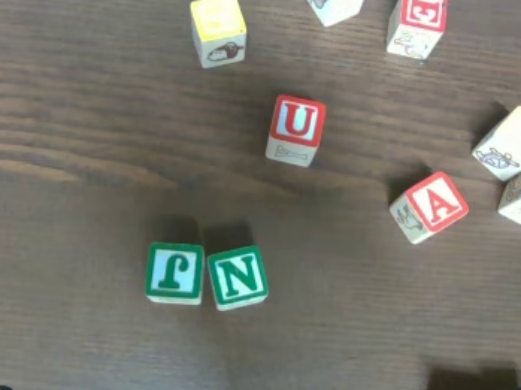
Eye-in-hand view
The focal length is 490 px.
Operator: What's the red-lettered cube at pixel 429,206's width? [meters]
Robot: Roughly 0.038 meters.
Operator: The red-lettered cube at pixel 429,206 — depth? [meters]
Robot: Roughly 0.285 meters.
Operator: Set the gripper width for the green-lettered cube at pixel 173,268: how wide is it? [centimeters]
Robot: Roughly 2.9 centimeters.
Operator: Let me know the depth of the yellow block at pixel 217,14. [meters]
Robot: Roughly 0.303 meters.
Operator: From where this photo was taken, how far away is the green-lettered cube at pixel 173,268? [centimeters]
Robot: Roughly 26.6 centimeters.
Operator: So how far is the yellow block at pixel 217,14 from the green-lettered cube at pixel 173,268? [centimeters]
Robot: Roughly 16.3 centimeters.
